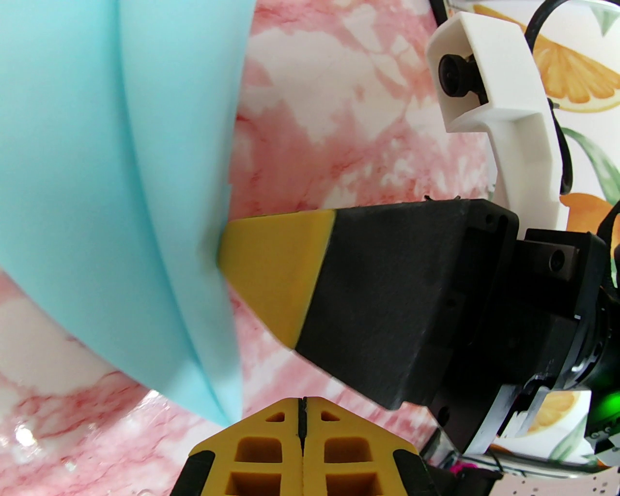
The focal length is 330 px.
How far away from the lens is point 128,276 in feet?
0.28

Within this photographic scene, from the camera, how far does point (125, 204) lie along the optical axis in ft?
0.27

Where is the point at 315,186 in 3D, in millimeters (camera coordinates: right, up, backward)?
(7, 27, -140)

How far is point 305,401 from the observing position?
85mm

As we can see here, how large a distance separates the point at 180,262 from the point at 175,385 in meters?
0.04

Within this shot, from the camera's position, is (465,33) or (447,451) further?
(447,451)

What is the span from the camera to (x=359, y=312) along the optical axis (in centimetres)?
7.6

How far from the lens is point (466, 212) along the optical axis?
7.6 cm

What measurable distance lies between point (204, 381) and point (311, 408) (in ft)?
0.15

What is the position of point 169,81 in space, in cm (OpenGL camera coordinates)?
(-3.9, 5.0, -8.1)

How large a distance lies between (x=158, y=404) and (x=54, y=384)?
0.04 metres

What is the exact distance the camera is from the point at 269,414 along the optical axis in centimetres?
7.8

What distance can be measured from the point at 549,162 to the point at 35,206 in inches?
6.23

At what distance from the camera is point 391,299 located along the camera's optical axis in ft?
0.25

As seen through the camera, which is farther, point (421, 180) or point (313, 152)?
point (421, 180)

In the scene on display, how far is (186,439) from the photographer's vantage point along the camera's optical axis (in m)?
0.10
